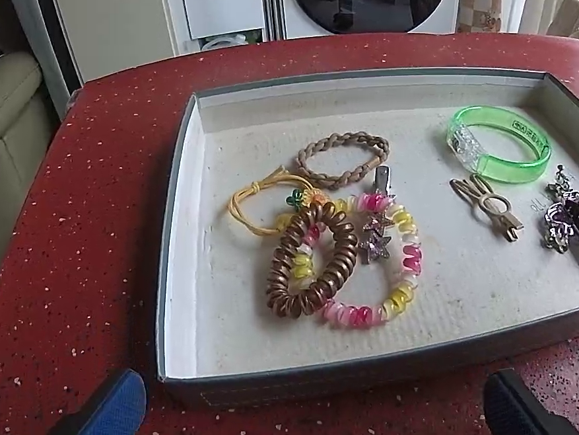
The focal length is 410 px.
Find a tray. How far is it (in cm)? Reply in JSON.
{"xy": [490, 298], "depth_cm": 18.5}
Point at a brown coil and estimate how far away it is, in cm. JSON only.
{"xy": [288, 304], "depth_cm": 17.6}
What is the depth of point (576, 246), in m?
0.201
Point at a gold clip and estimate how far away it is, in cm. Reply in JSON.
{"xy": [475, 191], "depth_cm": 22.6}
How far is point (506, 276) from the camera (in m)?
0.192
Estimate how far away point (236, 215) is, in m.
0.210
